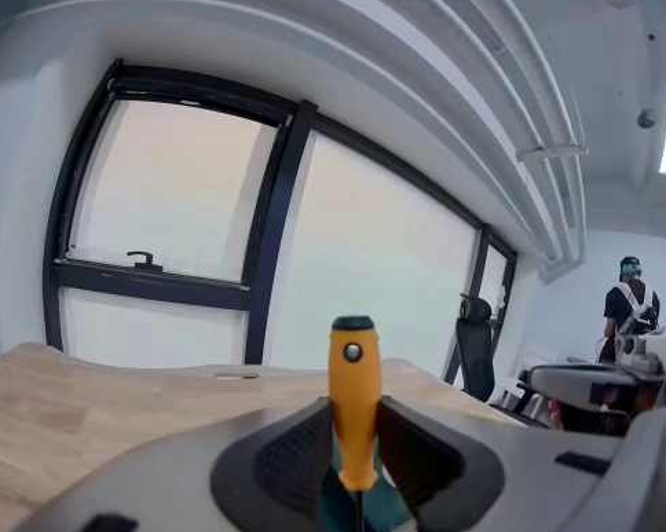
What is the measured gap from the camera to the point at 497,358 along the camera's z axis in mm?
1801

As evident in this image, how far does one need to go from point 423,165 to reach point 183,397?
1.39m

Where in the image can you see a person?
[629,309]

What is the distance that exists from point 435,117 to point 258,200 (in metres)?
0.87

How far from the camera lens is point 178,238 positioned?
27.84 inches

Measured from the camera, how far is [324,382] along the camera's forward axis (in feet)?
1.71

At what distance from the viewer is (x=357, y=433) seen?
0.274 ft

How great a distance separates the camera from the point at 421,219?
1.26 meters

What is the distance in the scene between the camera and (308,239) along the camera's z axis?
0.95 metres

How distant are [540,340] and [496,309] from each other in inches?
35.51

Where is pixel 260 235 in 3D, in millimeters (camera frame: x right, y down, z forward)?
(-271, -117, 776)

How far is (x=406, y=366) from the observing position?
2.391ft

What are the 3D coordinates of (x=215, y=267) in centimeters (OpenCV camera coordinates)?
(-46.3, -0.5, 77.5)

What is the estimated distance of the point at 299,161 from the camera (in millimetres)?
815

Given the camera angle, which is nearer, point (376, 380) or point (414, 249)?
point (376, 380)

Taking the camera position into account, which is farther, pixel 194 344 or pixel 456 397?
pixel 194 344

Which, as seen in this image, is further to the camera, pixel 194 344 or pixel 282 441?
pixel 194 344

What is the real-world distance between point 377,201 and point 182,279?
3.210 ft

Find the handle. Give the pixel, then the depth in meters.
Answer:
(354, 400), 0.086 meters
